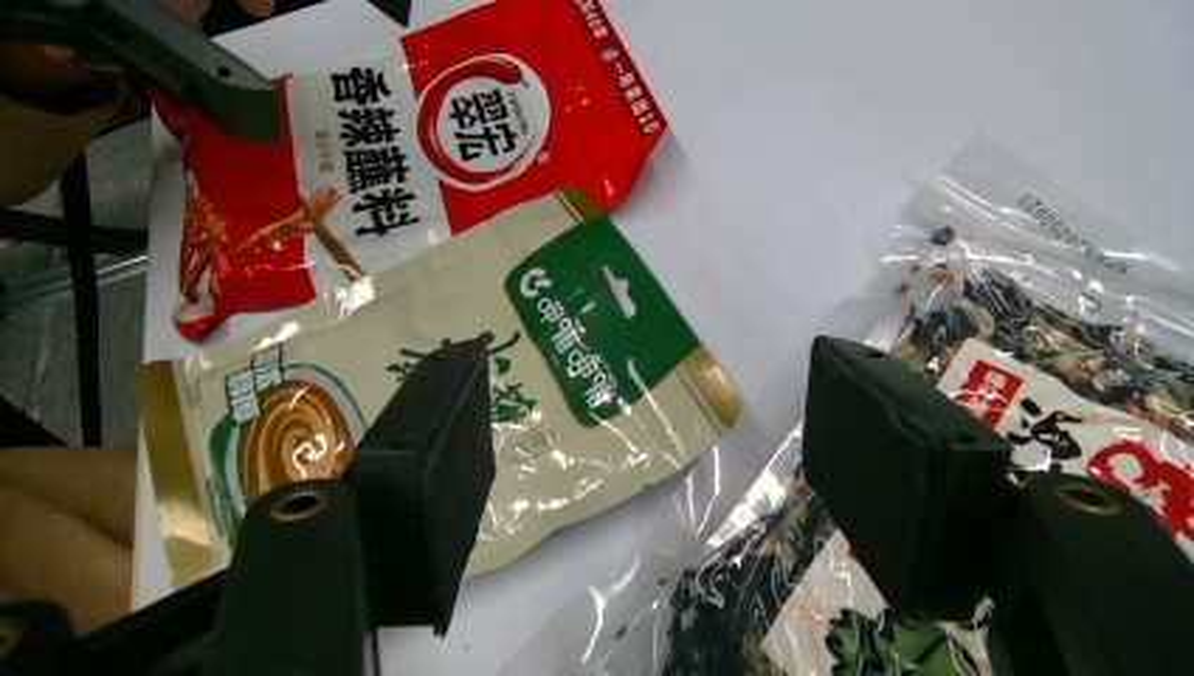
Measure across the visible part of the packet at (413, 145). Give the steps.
Actual size ≈ 19.8 cm
Edges: (183, 218), (637, 75)
Apparent size = √((637 - 183)² + (218 - 75)²) = 476 px
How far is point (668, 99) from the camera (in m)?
0.285
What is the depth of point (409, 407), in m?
0.079
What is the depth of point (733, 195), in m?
0.252
